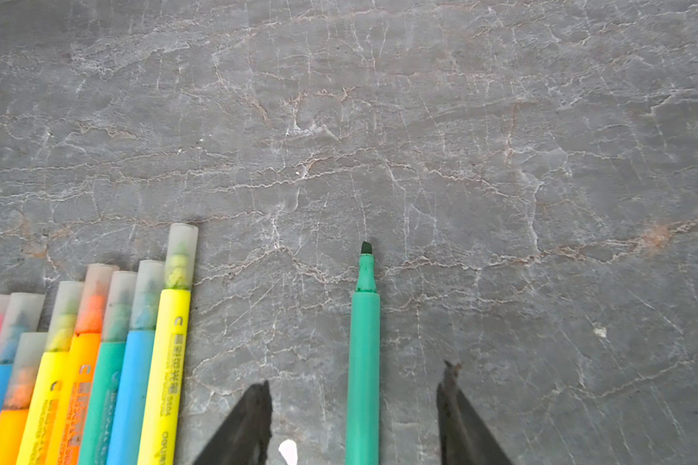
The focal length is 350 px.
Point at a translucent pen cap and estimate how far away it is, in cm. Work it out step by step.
Location: (181, 251)
Opposite edges: (176, 289), (184, 224)
Size in the image = √((184 - 176)² + (289 - 224)²) = 65 px
Real size ≈ 3.5 cm
Distance from the camera = focal length · real size / size in the image = 350 · 3.5 / 65 = 18.8 cm
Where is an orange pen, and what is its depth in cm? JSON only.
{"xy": [80, 375], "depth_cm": 18.2}
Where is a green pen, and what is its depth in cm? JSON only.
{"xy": [365, 312], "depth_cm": 17.7}
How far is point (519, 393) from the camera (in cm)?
17.0
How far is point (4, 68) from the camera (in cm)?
27.8
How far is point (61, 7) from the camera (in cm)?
29.5
